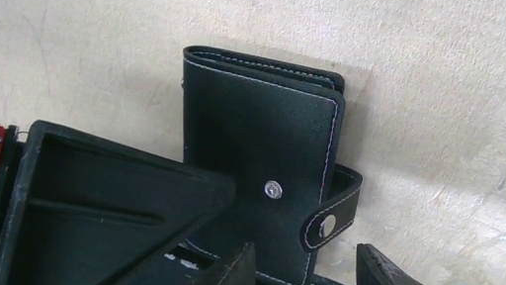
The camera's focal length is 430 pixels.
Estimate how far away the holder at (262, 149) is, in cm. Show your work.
Actual size ≈ 10.5 cm
Edges: (271, 59), (274, 279)
Size in the image = √((274 − 271)² + (279 − 59)²) = 220 px
Depth = focal length × actual size ÷ size in the image = 430 × 10.5 ÷ 220 = 20.5 cm
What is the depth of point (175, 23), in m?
0.196
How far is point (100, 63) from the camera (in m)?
0.221
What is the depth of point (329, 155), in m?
0.180
